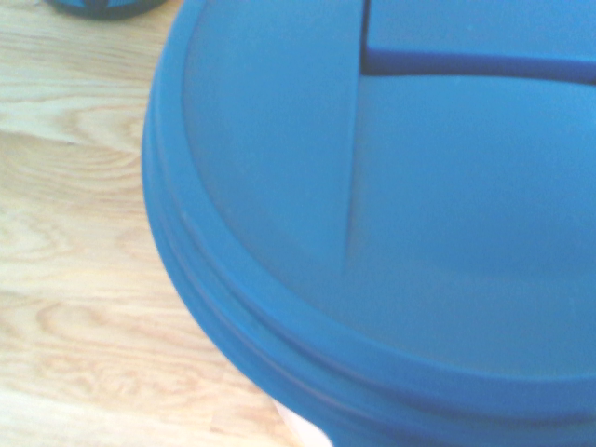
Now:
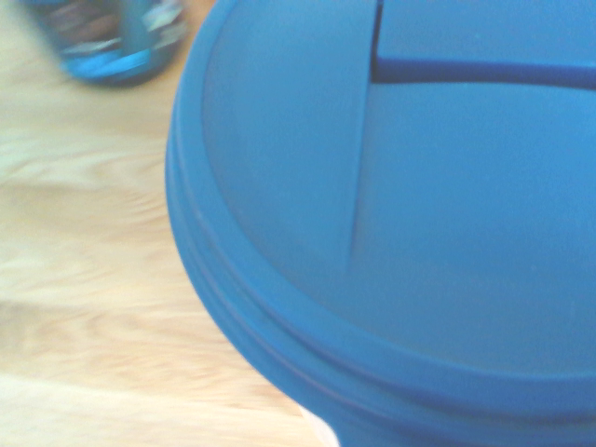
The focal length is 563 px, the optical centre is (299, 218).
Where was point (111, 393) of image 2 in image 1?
[62, 405]
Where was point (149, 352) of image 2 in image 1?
[114, 357]
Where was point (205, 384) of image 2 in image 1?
[181, 403]
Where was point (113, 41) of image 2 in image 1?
out of view
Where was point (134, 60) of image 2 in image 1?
out of view
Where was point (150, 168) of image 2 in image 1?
[131, 123]
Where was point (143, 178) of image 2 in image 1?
[122, 135]
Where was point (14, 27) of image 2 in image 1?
out of view
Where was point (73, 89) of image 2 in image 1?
[43, 17]
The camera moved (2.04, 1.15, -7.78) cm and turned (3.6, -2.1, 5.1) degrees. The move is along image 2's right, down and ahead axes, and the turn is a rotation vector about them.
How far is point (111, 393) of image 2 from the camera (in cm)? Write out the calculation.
In image 1: (62, 405)
Lens distortion: small
With the camera's turn undone = (62, 405) rotated by (-3.6, 2.1, -5.1) degrees = (100, 462)
Disparity in y = 462 - 393 = 69 px
Pixels from centre = 462 - 218 = 244 px
Depth = (focal length * move down - pixels from centre * move ahead) / disparity = (563 * 1.15 - 244 * (-7.78)) / 69 = (647.45 - (-1898.32)) / 69 = 2545.77 / 69 = 36.9 cm
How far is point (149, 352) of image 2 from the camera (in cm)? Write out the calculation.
In image 1: (114, 357)
Lens distortion: small
With the camera's turn undone = (114, 357) rotated by (-3.6, 2.1, -5.1) degrees = (148, 409)
Disparity in y = 409 - 352 = 57 px
Pixels from centre = 409 - 218 = 191 px
Depth = (focal length * move down - pixels from centre * move ahead) / disparity = (563 * 1.15 - 191 * (-7.78)) / 57 = (647.45 - (-1485.98)) / 57 = 2133.43 / 57 = 37.4 cm
